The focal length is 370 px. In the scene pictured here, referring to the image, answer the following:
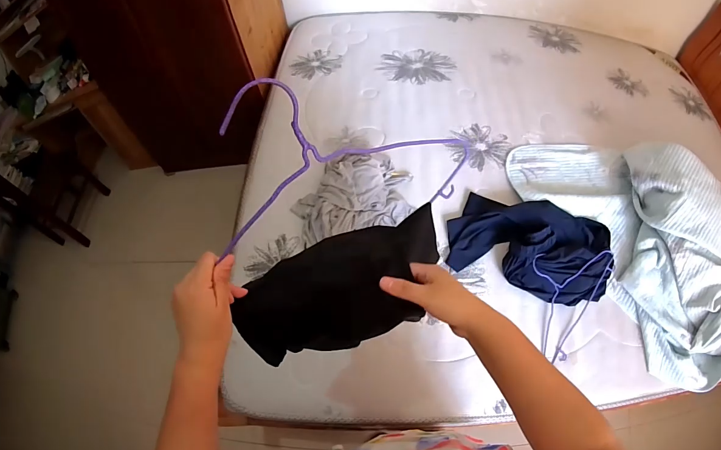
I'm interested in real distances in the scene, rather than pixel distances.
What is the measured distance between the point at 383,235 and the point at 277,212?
740 millimetres

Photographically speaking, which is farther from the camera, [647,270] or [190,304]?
[647,270]

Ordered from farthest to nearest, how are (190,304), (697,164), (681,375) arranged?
1. (697,164)
2. (681,375)
3. (190,304)

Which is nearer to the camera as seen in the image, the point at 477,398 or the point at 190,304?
the point at 190,304

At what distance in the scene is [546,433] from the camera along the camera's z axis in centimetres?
32.3

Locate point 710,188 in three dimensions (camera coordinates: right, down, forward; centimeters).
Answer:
(113.9, -16.9, 82.6)

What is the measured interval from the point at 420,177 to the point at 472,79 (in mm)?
542

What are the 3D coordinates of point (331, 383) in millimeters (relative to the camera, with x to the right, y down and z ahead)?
(-82, 407, 902)

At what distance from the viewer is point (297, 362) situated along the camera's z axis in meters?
0.92

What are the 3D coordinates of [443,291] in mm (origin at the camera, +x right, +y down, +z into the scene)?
(95, 76, 416)

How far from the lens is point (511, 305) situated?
3.108 ft

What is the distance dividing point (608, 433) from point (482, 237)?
0.79 m

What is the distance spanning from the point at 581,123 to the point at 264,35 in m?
1.35

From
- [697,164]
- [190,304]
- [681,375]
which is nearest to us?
[190,304]

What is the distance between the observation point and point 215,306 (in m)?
0.36

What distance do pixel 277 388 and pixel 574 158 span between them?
1232 mm

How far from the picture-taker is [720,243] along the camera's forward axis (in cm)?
78.2

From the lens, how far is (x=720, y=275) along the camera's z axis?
0.75m

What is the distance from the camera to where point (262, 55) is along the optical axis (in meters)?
1.47

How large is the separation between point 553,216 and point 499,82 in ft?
2.17

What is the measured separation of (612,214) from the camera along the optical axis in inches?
40.66

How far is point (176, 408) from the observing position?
0.32m
